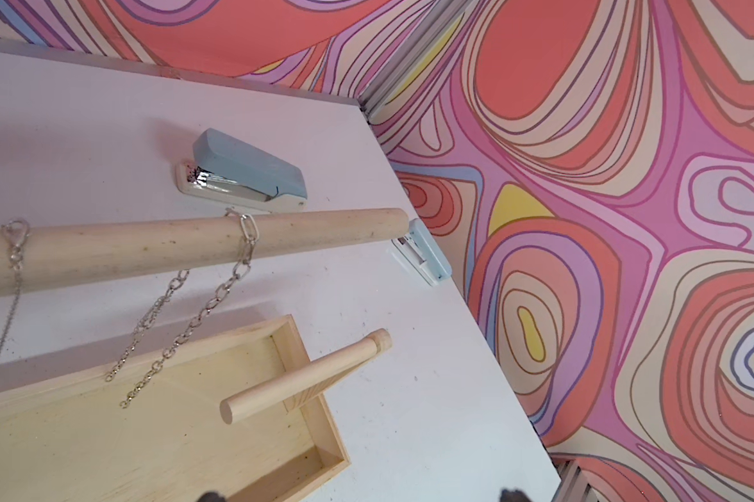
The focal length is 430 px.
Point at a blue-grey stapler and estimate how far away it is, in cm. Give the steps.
Position in the image: (236, 174)
Opposite edges: (193, 159), (305, 186)
Size in the image = √((305 - 193)² + (186 - 159)²) = 115 px
Actual size ≈ 13.5 cm
Depth = focal length · actual size / size in the image = 430 · 13.5 / 115 = 50.5 cm
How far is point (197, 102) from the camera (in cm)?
54.3
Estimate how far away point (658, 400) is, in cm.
64.6
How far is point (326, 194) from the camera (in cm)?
63.2
